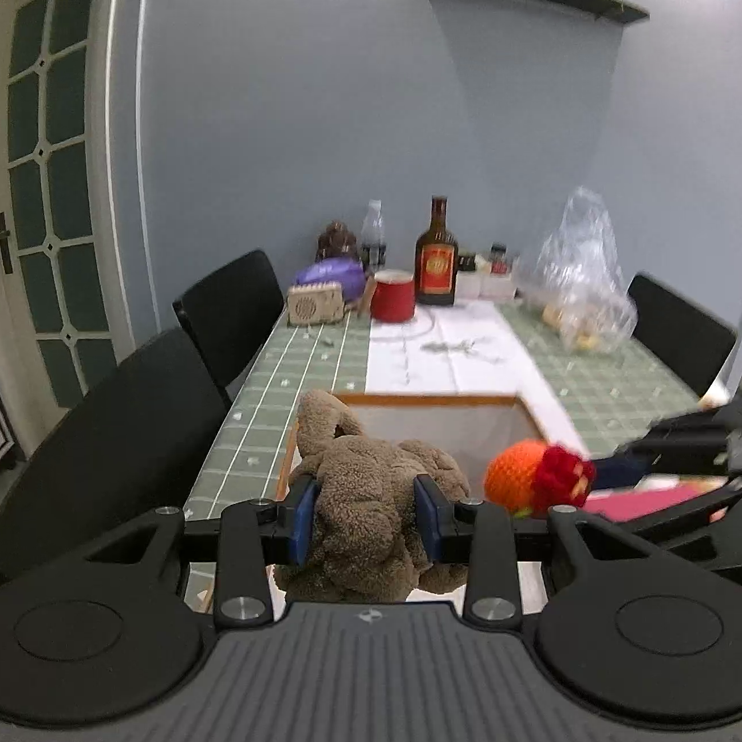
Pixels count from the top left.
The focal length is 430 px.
<question>Which of the brown plush toy or the bottle located at x=435, y=249 leaves more empty space between itself and the top of the image?</question>
<answer>the brown plush toy</answer>
<question>After mirroring the image top-to-bottom, which would appear higher, the red mug or the brown plush toy?</question>
<answer>the brown plush toy</answer>
<question>Suppose a depth sensor read the brown plush toy as exactly as far away as the red mug, and the reading for the red mug was accurate. Was the reading for the brown plush toy too high or too low?</question>
<answer>too high</answer>
<question>If I tell someone to run a cable straight from the camera to one object, which needs more cable, the brown plush toy or the bottle located at x=435, y=249?</question>
<answer>the bottle</answer>
